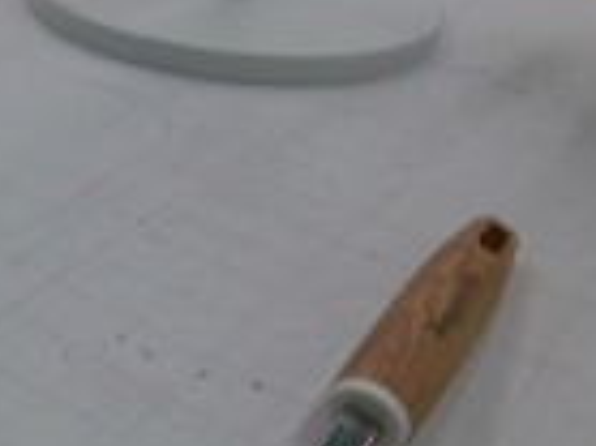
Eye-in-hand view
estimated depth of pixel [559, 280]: 31.2 centimeters
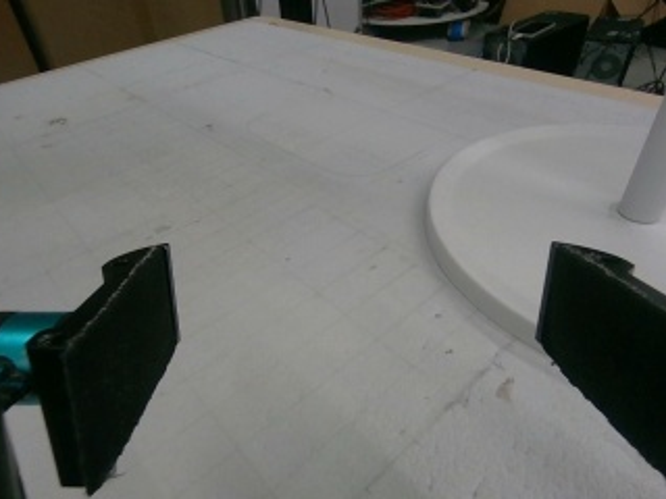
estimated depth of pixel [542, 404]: 16.7 centimeters
